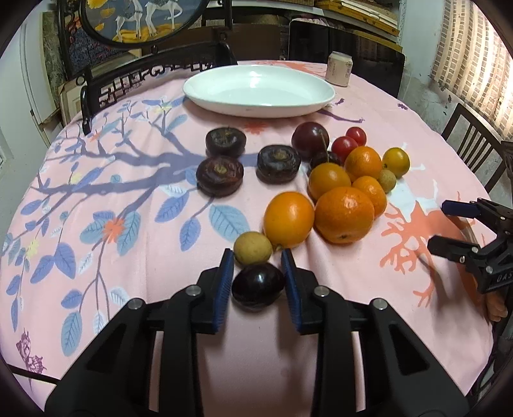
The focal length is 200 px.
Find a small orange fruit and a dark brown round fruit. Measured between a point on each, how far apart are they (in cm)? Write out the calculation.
Small orange fruit: at (289, 215), depth: about 12.7 cm
Dark brown round fruit: at (278, 162), depth: about 17.3 cm
Offset across the image: about 4.4 cm
Depth offset = 17.3 - 12.7 = 4.6 cm
Distance = sqrt(offset across the image^2 + depth offset^2) = sqrt(4.4^2 + 4.6^2) = 6.4 cm
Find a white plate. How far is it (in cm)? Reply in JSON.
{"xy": [266, 91], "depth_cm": 32.4}
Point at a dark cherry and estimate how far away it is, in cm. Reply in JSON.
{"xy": [259, 284], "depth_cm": 10.0}
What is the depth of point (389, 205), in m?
0.170
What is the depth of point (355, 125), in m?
0.272
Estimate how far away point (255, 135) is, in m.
0.229
